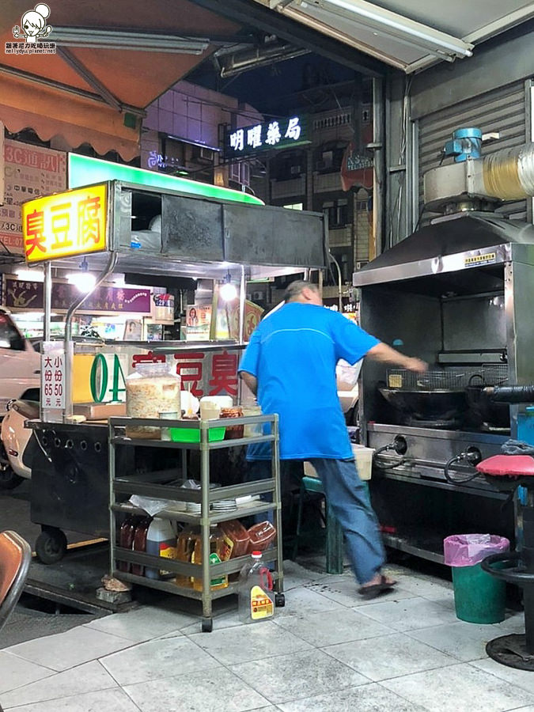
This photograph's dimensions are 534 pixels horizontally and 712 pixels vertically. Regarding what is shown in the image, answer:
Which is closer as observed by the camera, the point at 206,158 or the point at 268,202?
the point at 206,158

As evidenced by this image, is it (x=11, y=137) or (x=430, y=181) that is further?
(x=11, y=137)

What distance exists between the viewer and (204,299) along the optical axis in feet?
22.1

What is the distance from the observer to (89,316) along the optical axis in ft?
41.3

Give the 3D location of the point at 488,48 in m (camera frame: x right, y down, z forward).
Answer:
(1.59, -2.21, 5.02)

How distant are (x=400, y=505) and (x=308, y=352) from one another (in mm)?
1447

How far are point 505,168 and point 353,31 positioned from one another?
1.52m

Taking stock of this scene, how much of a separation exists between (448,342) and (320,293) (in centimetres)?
116

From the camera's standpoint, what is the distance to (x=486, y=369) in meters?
4.66

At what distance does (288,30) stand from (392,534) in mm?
3682

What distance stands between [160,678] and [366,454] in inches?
83.2

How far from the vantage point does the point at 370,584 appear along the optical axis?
404 centimetres

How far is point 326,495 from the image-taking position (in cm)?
426

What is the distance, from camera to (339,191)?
25594mm

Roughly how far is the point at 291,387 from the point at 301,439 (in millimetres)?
322

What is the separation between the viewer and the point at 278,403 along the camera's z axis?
426 centimetres

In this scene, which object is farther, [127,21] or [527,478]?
[127,21]

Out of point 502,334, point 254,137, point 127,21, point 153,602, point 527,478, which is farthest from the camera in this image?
point 254,137

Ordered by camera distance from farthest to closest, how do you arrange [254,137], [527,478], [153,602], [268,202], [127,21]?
1. [268,202]
2. [254,137]
3. [127,21]
4. [153,602]
5. [527,478]

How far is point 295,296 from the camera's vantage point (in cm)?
455

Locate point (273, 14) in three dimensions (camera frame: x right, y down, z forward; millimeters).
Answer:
(45, -2450, 5012)

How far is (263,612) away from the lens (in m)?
3.69

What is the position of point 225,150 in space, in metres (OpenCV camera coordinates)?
(-0.97, -4.85, 16.48)
